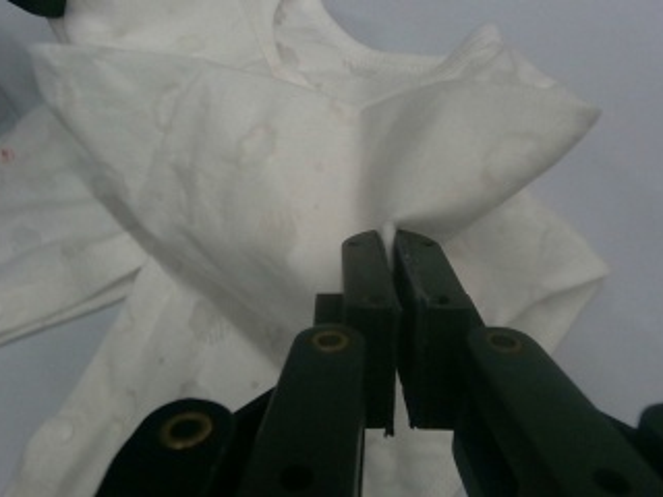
Prompt: How far back from the lens is point [181, 386] (m)?
Response: 0.183 meters

Prompt: closer one? point [129, 307] / point [88, 168]
Response: point [129, 307]

Prompt: Along the viewing direction, how far away is point [204, 322] (m)?
Response: 0.190 meters

Prompt: Distance between point [181, 386] and point [129, 408] please
Report lengths in m.
Response: 0.022 meters

